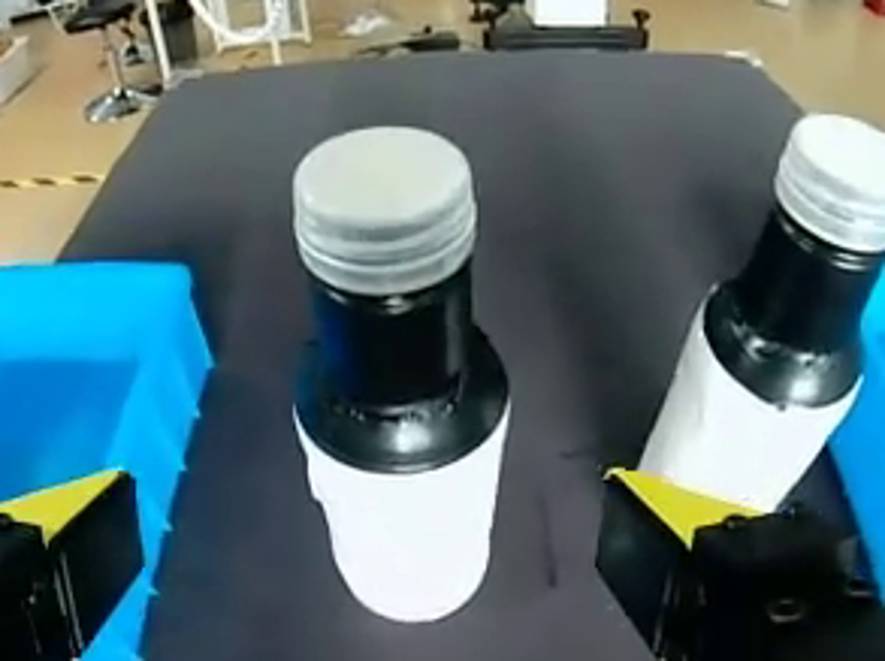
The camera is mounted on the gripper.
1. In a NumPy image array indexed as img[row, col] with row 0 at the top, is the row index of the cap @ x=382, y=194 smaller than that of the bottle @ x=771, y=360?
Yes
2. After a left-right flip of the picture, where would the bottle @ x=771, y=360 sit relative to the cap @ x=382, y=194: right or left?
Left
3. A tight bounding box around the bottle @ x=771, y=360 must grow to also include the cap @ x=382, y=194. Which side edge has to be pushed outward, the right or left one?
Left
